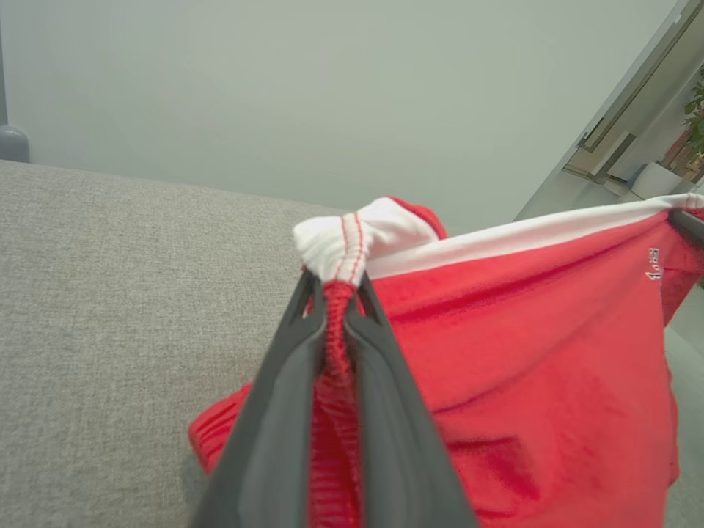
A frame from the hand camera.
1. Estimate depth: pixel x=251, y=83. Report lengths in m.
Close to 0.46 m.
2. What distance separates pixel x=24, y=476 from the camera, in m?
Estimated at 0.09 m.
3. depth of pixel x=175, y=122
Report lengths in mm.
461 mm from the camera.
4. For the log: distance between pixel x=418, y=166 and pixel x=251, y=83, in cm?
My estimate is 32 cm.
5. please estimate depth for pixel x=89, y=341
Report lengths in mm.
Estimated at 128 mm.
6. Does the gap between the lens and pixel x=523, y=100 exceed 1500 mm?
no
